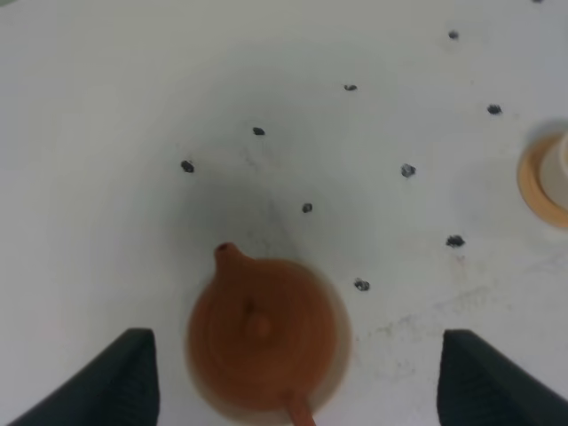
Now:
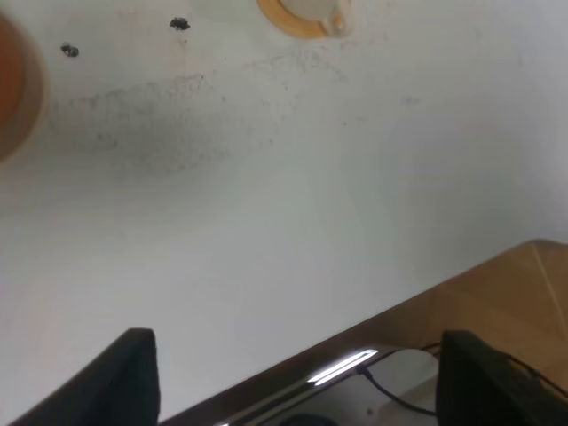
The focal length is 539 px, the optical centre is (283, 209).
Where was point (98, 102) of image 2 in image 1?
[393, 330]
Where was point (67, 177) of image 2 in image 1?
[376, 409]
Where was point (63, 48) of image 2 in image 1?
[356, 284]
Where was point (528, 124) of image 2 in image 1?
out of view
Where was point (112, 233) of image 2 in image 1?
out of view
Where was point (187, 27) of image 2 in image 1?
[462, 242]
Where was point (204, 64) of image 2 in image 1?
[484, 276]
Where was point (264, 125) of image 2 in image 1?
[558, 331]
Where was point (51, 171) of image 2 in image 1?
[362, 404]
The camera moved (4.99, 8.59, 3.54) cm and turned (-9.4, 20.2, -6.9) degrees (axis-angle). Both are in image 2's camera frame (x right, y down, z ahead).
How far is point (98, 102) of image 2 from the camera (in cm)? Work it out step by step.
Match in image 1: (393, 330)
Lens distortion: small
Without the rotation = (393, 330) rotated by (9.4, -20.2, 6.9) degrees = (191, 239)
Disparity in y = 239 - 102 = 137 px
Pixels from centre = 239 - 209 = 30 px
Depth = (focal length × move down - pixels from centre × move ahead) / disparity = (539 × 8.59 - 30 × 3.54) / 137 = (4630.01 - 106.2) / 137 = 4523.81 / 137 = 33.0 cm
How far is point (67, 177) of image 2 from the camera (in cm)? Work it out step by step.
Match in image 1: (376, 409)
Lens distortion: small
Without the rotation = (376, 409) rotated by (9.4, -20.2, 6.9) degrees = (165, 312)
Disparity in y = 312 - 177 = 135 px
Pixels from centre = 312 - 209 = 103 px
Depth = (focal length × move down - pixels from centre × move ahead) / disparity = (539 × 8.59 - 103 × 3.54) / 135 = (4630.01 - 364.62) / 135 = 4265.39 / 135 = 31.6 cm
